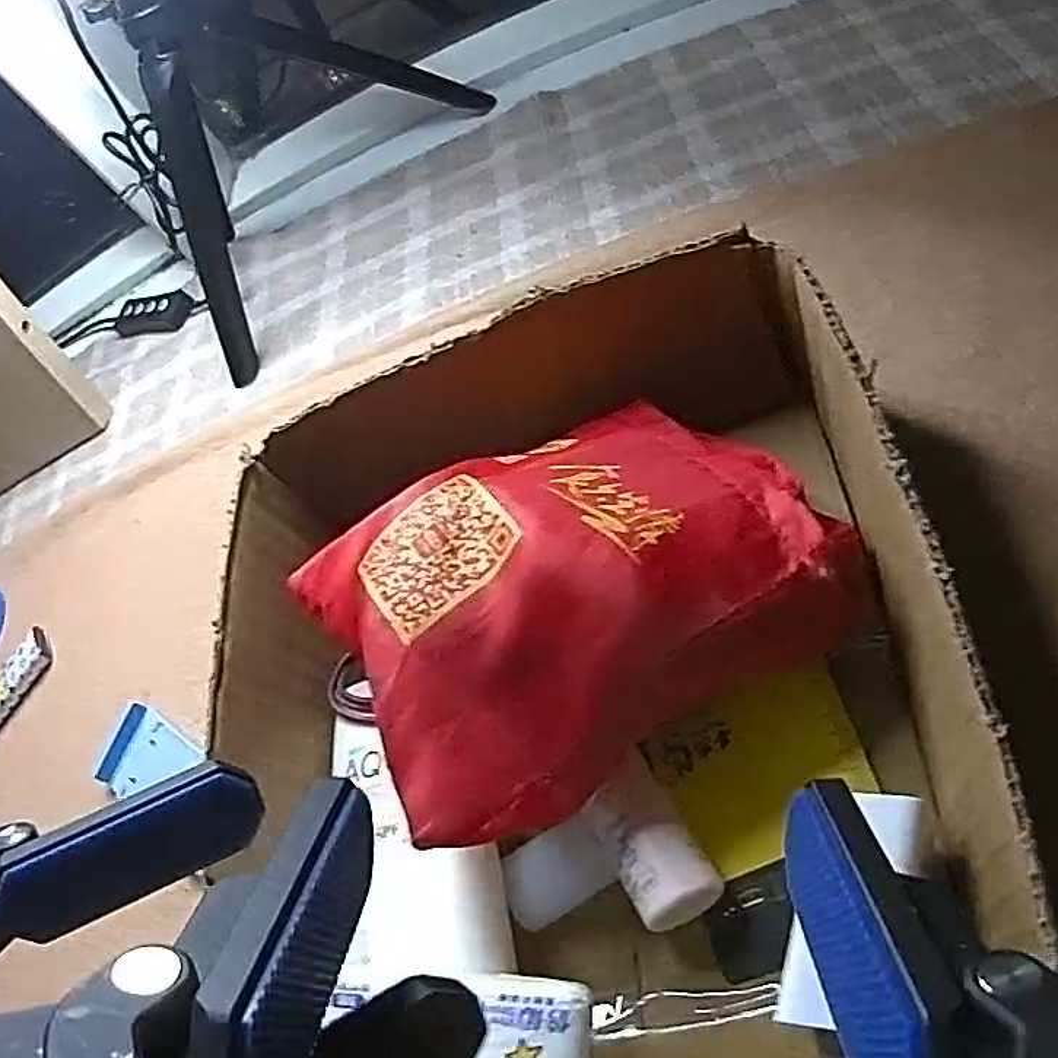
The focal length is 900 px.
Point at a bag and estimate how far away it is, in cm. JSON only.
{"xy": [534, 609], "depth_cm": 18.6}
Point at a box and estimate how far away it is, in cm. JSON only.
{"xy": [720, 331], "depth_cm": 23.6}
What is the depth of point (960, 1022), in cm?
6.9
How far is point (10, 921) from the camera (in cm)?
13.0
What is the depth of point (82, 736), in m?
0.333
